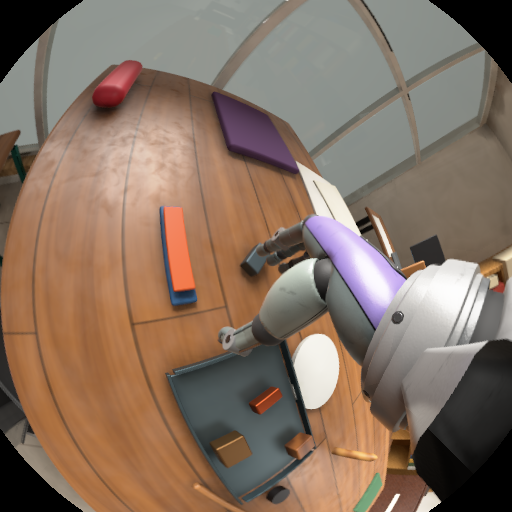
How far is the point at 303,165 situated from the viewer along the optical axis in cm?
58.9

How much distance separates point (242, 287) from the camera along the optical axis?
258 millimetres

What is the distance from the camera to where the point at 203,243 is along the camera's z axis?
0.807 feet

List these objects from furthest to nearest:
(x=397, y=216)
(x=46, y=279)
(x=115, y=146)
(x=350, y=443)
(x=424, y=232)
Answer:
1. (x=397, y=216)
2. (x=424, y=232)
3. (x=350, y=443)
4. (x=115, y=146)
5. (x=46, y=279)

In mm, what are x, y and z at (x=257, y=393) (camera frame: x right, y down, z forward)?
(2, 183, 201)

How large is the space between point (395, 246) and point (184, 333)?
2.63m

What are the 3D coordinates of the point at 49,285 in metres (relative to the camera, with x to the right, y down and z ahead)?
(-0.216, 0.031, 0.105)

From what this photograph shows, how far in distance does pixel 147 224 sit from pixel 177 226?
0.04 metres

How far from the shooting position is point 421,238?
1.68 metres

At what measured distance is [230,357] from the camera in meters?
0.20

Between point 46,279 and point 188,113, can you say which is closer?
point 46,279

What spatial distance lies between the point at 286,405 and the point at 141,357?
8.49 inches

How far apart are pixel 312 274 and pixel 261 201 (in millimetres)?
301

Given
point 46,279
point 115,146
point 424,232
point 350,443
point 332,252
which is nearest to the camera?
point 332,252

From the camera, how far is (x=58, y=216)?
0.419 ft

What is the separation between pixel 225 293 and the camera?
0.783 ft

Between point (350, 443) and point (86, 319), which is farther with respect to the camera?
point (350, 443)

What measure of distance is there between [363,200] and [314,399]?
270.0 centimetres

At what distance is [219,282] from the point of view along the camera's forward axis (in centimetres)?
23.9

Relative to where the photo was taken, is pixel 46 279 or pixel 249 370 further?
pixel 249 370

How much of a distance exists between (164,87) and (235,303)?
23.11 inches

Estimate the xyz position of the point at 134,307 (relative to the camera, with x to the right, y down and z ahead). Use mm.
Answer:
(-129, 55, 164)

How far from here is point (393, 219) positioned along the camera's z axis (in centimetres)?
196.4
